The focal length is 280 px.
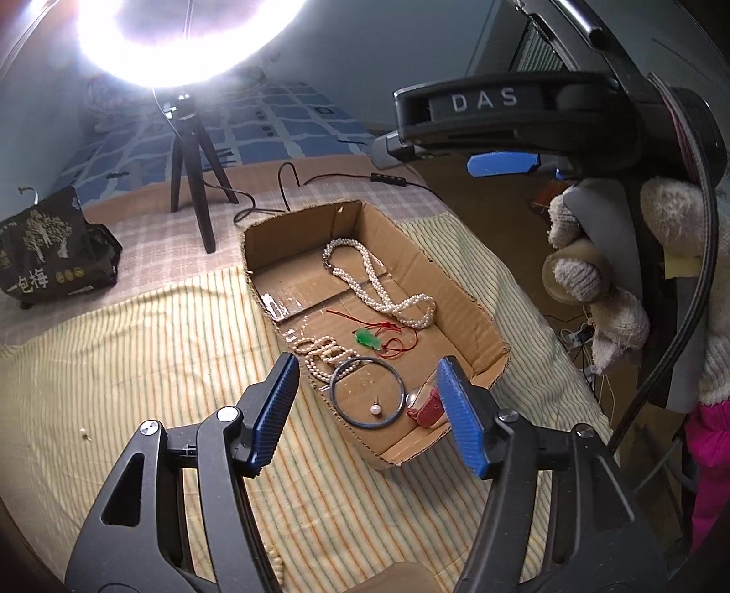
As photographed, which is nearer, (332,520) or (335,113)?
(332,520)

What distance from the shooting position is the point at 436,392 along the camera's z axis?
0.21m

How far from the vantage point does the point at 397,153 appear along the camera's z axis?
0.430 feet

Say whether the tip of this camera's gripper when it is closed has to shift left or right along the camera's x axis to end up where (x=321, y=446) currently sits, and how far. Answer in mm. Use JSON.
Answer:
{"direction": "left", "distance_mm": 38}

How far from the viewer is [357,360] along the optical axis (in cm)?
26.6

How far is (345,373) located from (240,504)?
0.710ft

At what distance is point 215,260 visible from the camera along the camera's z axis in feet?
1.05

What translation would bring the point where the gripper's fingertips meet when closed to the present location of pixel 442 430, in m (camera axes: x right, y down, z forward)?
(0.059, 0.074, 0.059)

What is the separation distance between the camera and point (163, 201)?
0.36 m

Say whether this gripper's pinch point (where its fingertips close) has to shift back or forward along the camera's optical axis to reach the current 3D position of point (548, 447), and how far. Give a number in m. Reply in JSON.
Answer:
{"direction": "back", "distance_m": 0.069}

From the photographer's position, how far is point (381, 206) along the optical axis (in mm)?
462

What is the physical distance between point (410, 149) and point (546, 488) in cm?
35.8

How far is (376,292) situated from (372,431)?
162 millimetres

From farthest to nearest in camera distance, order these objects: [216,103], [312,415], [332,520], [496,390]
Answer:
[216,103], [496,390], [312,415], [332,520]

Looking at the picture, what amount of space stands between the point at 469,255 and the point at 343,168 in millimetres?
300

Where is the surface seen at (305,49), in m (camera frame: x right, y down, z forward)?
(-0.327, -1.294, 1.095)

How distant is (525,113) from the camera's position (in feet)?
0.20

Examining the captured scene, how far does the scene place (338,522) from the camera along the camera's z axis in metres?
0.17

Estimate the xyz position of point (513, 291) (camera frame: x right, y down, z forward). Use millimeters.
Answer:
(227, 6, 393)

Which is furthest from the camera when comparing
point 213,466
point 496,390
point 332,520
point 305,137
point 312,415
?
point 305,137

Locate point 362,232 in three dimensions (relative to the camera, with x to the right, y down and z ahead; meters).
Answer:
(-0.004, -0.074, 0.369)

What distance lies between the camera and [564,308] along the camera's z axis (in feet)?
3.10

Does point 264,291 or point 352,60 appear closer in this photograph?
point 264,291

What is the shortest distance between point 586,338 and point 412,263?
2.943 ft

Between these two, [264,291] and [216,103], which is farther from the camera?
[216,103]

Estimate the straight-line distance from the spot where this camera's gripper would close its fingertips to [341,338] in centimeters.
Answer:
15.7

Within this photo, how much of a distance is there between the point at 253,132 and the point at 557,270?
76.3 centimetres
